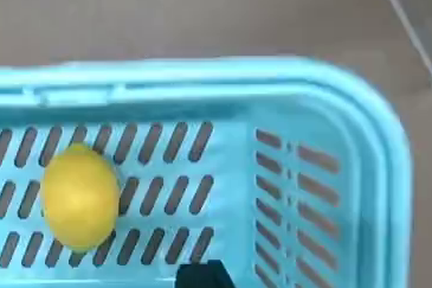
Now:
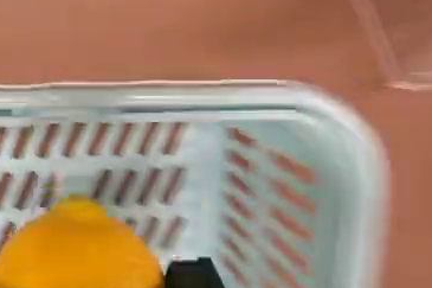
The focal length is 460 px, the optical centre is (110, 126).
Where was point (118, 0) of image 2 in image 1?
[142, 6]
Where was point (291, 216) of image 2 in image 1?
[321, 211]
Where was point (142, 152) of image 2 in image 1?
[167, 156]
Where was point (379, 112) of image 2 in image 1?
[421, 114]
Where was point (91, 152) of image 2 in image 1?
[117, 157]
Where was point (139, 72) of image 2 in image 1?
hidden
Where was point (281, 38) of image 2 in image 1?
[309, 39]
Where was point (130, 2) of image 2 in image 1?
[153, 8]
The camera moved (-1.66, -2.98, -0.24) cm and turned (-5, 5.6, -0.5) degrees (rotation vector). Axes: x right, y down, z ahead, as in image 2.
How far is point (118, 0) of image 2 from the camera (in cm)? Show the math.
Match in image 1: (142, 6)
Lens distortion: small
Without the rotation = (142, 6) rotated by (5, -5.6, 0.5) degrees = (98, -38)
Parallax in y = -38 - 0 = -38 px
Pixels from centre = -38 - 126 = -164 px
Depth = (focal length · move down - pixels from centre · move ahead) / parallax = (460 · (-2.98) - (-164) · (-0.24)) / (-38) = (-1370.8 - 39.36) / (-38) = -1410.16 / (-38) = 37.1 cm
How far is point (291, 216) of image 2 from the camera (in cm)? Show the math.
Match in image 1: (321, 211)
Lens distortion: small
Without the rotation = (321, 211) rotated by (5, -5.6, 0.5) degrees = (266, 169)
Parallax in y = 169 - 216 = -47 px
Pixels from centre = 169 - 126 = 43 px
Depth = (focal length · move down - pixels from centre · move ahead) / parallax = (460 · (-2.98) - 43 · (-0.24)) / (-47) = (-1370.8 - (-10.32)) / (-47) = -1360.48 / (-47) = 28.9 cm
